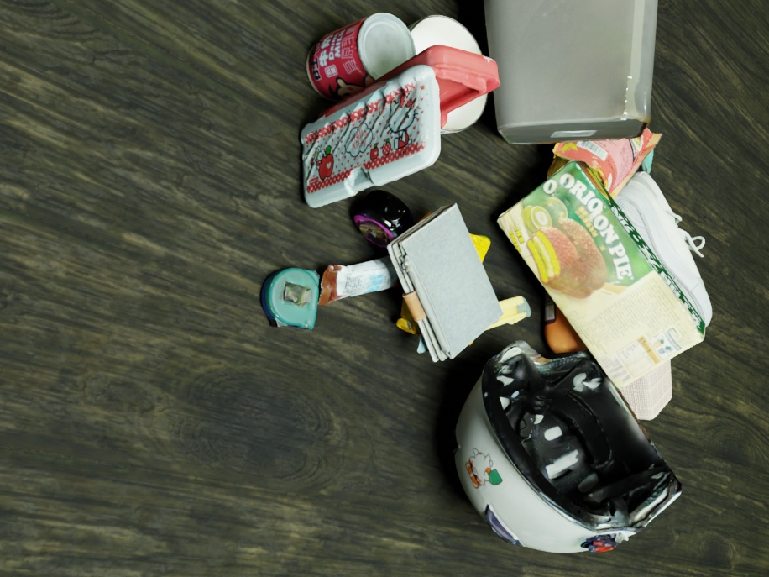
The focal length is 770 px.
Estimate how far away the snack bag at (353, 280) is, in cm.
76.4
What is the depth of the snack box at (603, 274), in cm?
86.7
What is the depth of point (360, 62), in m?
0.688
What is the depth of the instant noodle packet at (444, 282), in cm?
82.3
